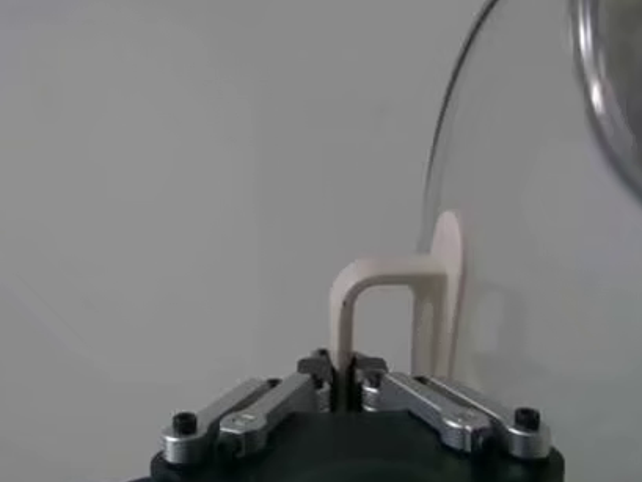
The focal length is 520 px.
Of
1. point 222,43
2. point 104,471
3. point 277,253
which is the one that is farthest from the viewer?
point 104,471

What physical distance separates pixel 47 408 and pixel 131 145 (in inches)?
13.98

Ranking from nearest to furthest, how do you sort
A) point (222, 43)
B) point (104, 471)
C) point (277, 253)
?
point (222, 43) → point (277, 253) → point (104, 471)

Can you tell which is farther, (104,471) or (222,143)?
(104,471)

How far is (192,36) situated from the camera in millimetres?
521

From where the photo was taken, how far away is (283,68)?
521 mm

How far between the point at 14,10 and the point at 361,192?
408mm

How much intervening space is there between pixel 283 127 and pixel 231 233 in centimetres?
12.8

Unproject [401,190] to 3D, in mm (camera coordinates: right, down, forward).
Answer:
(84, -53, 544)

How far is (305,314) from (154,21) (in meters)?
0.348

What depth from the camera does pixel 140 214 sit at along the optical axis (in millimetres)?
569

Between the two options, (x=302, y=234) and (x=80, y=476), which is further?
(x=80, y=476)

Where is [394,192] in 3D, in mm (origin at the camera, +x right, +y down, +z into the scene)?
(77, -51, 545)

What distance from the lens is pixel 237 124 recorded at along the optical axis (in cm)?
53.8

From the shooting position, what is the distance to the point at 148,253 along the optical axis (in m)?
0.579

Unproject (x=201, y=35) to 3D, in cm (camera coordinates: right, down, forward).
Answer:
(-12.1, -20.8, 51.9)

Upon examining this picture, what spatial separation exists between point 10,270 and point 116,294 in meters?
0.131

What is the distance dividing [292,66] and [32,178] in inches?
12.43

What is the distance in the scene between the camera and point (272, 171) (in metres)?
0.547

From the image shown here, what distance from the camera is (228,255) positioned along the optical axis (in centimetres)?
57.3

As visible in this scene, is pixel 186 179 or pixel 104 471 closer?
pixel 186 179

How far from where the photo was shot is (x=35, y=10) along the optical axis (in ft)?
1.722

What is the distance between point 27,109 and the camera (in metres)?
0.550
